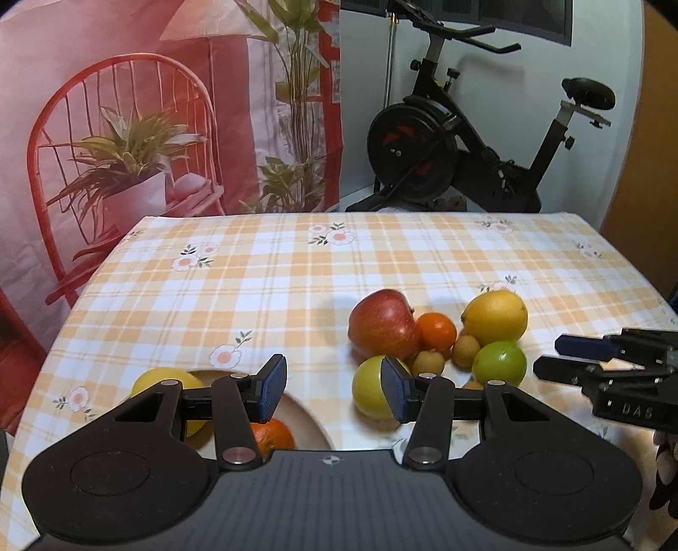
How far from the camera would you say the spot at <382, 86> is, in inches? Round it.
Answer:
55in
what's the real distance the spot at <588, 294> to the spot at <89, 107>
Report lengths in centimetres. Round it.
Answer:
81cm
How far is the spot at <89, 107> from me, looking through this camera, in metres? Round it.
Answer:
0.34m
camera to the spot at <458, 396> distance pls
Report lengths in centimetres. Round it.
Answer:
9cm
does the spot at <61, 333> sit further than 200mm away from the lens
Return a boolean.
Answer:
True
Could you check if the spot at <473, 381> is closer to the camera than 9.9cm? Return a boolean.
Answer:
False
